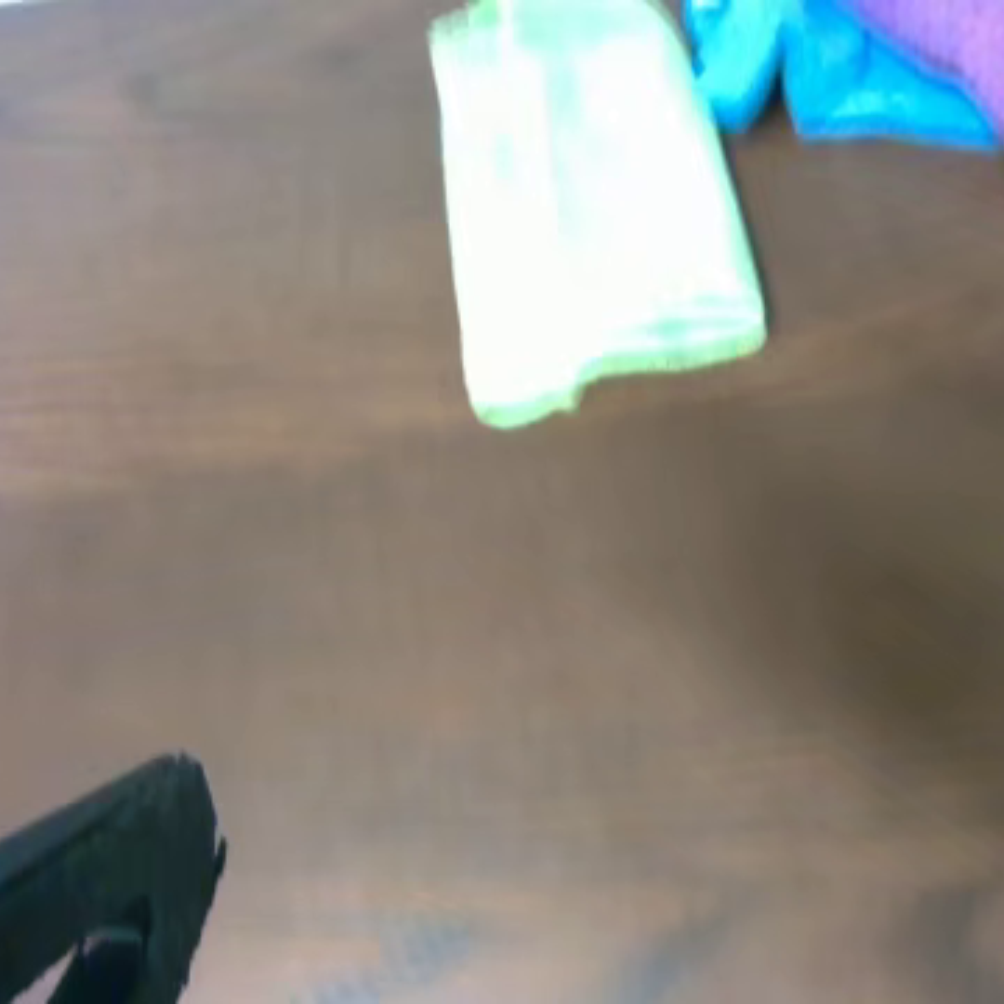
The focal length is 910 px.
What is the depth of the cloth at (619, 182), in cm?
38.5
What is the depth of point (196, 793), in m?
0.096
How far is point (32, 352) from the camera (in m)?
0.405
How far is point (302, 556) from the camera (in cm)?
34.5
